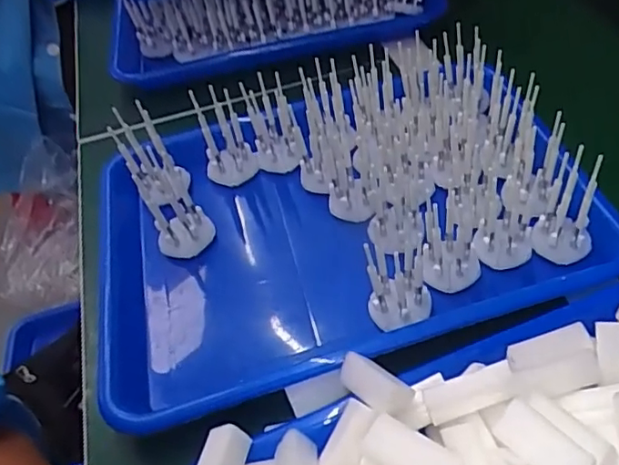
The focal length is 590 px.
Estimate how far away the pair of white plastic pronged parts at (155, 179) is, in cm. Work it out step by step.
Edge pixels: (134, 99), (201, 253)
Physical size ~ 12.3 cm
Size in the image = sqrt((201 - 134)**2 + (253 - 99)**2) = 168 px
Distance = focal length * physical size / size in the image = 590 * 12.3 / 168 = 43.2 cm
